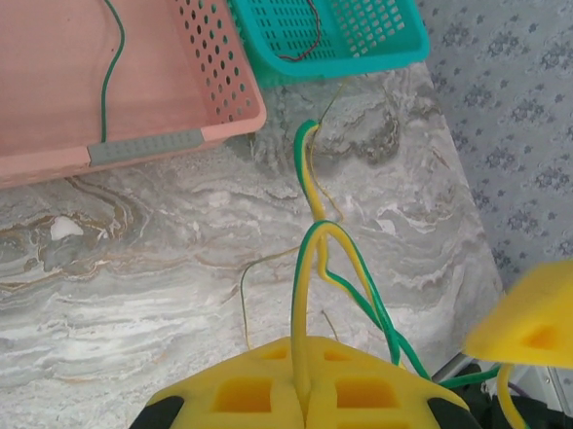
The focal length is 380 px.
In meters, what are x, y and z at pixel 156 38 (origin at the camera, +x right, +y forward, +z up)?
(-0.126, 0.371, 0.170)

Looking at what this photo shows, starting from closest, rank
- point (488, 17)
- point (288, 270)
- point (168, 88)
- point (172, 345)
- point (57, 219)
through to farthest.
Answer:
point (57, 219), point (172, 345), point (168, 88), point (288, 270), point (488, 17)

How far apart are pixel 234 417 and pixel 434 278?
518mm

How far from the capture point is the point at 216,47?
347mm

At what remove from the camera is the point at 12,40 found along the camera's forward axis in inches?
11.95

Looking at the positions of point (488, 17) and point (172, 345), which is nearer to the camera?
point (172, 345)

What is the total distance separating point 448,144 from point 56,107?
1.814 ft

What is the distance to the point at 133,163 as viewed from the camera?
1.107 ft

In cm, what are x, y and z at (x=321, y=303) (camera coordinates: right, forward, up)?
(3.8, 41.3, -9.6)

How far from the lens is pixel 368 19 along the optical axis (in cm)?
48.8

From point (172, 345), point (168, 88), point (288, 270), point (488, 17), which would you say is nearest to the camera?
point (172, 345)

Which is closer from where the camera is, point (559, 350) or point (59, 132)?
point (559, 350)

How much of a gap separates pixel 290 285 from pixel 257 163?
133 millimetres

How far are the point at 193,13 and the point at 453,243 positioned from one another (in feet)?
1.52

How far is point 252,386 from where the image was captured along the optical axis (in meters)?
0.07

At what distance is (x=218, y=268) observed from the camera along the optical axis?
1.177 feet

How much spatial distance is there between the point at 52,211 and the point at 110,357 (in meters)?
0.12

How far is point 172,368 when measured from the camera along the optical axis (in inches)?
12.52

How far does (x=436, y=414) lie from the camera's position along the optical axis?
5.8 cm

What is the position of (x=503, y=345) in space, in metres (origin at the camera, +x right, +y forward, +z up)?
(0.049, 0.084, -0.030)

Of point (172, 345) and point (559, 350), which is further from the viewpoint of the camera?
point (172, 345)

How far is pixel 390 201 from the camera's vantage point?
51.2 centimetres

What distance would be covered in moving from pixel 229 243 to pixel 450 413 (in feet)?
1.06
